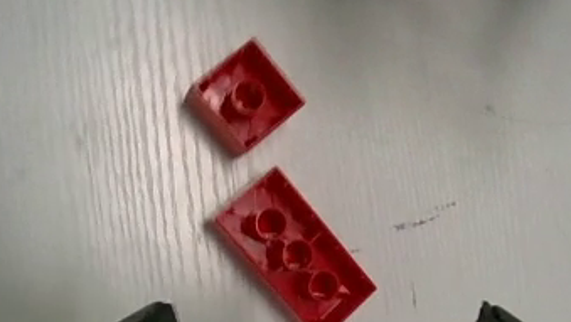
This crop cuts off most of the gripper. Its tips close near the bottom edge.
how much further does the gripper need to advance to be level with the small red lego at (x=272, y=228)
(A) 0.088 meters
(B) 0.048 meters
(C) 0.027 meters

A

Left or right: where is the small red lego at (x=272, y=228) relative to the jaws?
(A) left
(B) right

A

